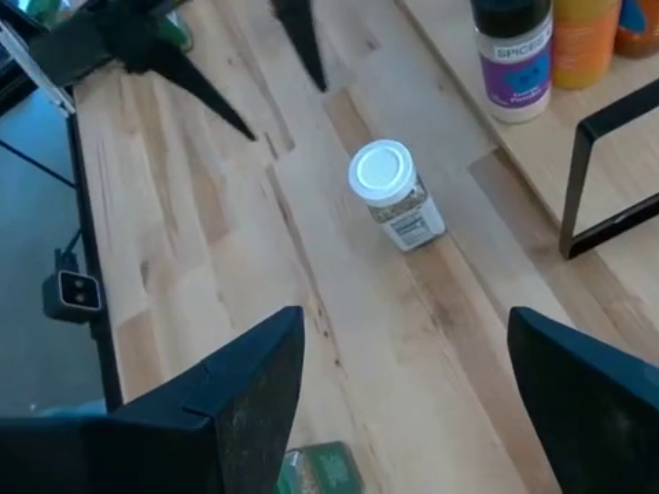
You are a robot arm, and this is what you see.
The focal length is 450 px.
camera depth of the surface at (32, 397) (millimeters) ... 1713
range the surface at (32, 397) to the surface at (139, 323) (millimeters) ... 1586
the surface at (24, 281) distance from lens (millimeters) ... 1956
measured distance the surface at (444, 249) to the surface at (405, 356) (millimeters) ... 95
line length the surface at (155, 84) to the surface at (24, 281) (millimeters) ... 1737
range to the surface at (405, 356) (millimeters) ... 355
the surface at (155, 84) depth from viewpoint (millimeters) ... 615
